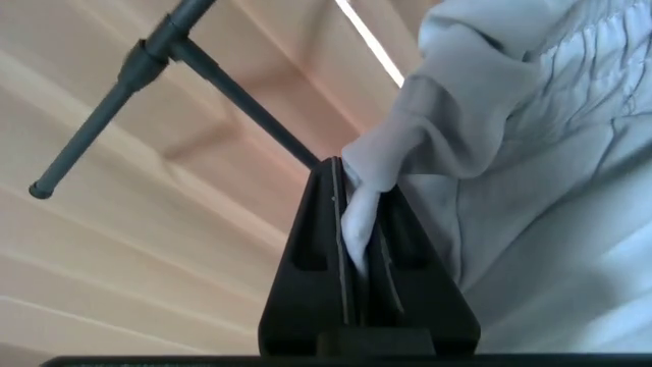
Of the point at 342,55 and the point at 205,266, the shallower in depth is the point at 342,55.
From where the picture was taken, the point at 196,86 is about 0.561 meters away.
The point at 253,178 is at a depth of 0.691 meters.
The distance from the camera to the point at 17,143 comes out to 0.545 meters.
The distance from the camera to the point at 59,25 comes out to 0.452 meters.
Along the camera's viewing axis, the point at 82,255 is 0.722 meters out.
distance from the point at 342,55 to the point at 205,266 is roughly 0.599 meters
